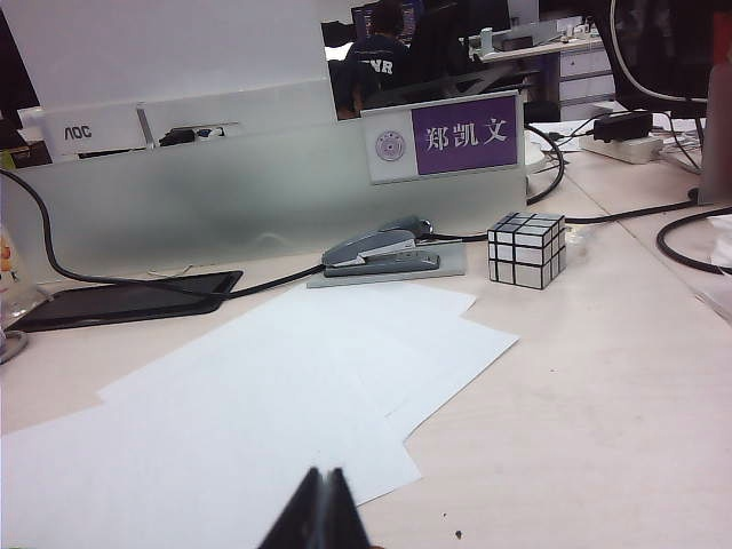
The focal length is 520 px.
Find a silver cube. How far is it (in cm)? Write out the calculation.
Position in the image: (526, 247)
Edges: (487, 248), (566, 253)
Apparent size = √((566 - 487)² + (253 - 248)²) = 79 px
True size ≈ 7.9 cm
Distance from the camera = focal length × true size / apparent size = 520 × 7.9 / 79 = 52.0 cm
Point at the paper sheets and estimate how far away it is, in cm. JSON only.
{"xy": [264, 413], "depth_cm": 40.0}
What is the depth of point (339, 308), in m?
0.545
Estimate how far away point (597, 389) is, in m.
0.366
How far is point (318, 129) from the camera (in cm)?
63.7
